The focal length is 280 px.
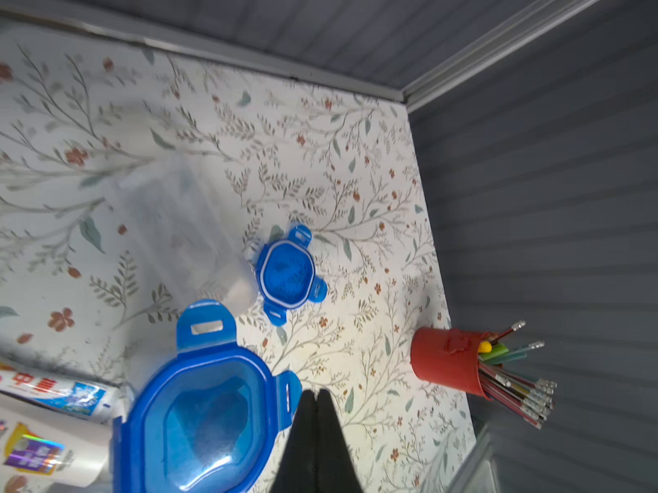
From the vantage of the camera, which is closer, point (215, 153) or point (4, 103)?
point (4, 103)

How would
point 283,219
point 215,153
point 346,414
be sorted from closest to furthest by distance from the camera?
1. point 215,153
2. point 283,219
3. point 346,414

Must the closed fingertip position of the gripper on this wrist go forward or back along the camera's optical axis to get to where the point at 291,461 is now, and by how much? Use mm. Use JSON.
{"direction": "back", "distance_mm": 30}

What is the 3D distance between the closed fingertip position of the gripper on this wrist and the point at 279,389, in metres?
0.09

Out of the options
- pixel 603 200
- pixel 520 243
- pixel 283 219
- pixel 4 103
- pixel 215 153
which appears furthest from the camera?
pixel 520 243

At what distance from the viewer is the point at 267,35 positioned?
14.66 inches

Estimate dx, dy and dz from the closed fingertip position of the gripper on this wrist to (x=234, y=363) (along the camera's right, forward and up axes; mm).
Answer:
(-49, 61, -13)

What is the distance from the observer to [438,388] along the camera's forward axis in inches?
21.94

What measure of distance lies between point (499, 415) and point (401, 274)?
1.343ft

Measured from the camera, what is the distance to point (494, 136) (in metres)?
0.56

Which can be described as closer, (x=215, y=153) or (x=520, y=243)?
(x=215, y=153)

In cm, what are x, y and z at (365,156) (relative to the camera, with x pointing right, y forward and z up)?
(6.2, 49.4, 14.9)

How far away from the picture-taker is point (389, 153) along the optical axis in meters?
0.54

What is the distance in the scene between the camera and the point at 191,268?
0.28m

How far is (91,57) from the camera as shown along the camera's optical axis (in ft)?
0.80

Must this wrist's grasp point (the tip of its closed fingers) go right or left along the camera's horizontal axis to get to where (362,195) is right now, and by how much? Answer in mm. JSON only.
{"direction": "right", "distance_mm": 62}

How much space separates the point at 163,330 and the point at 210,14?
0.34m

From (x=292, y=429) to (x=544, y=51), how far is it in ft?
2.13

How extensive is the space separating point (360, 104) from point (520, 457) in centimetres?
76.8

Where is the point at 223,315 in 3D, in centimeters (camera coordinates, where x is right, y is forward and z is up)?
(-6.4, 16.2, -3.9)

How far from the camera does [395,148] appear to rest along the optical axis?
22.07 inches

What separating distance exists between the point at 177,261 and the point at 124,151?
111 millimetres

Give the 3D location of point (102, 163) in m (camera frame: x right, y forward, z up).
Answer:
(-0.210, 0.241, 0.072)

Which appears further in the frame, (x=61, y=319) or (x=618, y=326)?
(x=618, y=326)

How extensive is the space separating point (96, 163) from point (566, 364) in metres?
0.76

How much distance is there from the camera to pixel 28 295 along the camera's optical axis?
201 mm

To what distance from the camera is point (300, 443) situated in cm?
7.0
